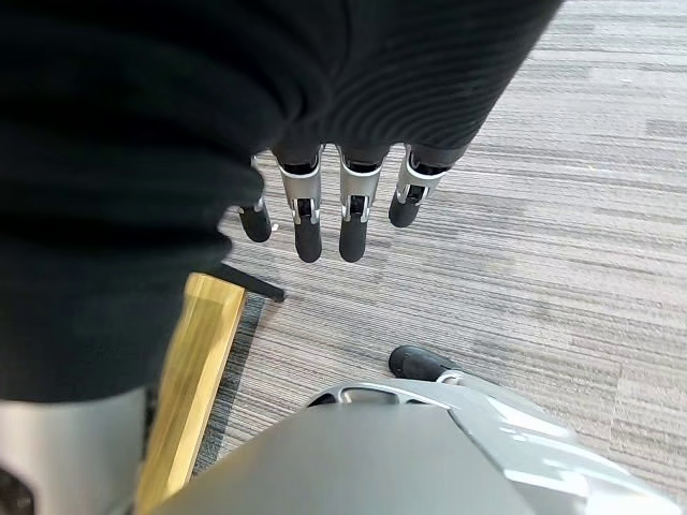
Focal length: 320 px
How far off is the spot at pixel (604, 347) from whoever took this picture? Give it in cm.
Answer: Approximately 45 cm
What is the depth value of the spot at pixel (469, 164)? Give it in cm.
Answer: Approximately 57 cm
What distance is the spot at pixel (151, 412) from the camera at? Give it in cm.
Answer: Approximately 7 cm
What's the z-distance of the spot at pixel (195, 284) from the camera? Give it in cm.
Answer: Approximately 55 cm
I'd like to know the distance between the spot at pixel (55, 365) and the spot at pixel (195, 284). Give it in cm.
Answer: Approximately 54 cm
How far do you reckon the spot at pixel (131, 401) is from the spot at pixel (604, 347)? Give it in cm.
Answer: Approximately 58 cm
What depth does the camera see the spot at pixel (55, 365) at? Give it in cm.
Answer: Approximately 5 cm
